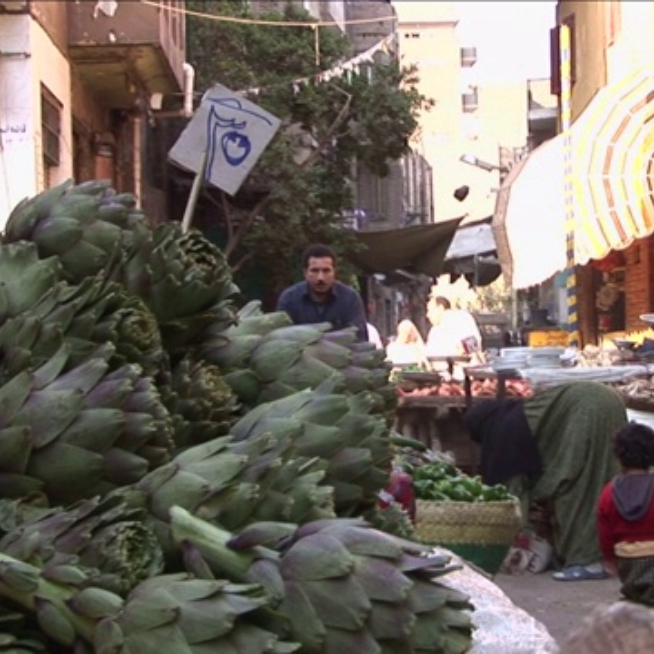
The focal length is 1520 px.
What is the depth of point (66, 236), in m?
2.332
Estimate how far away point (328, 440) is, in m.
2.236
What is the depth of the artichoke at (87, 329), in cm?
215.0
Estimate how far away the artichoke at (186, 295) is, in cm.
235.7
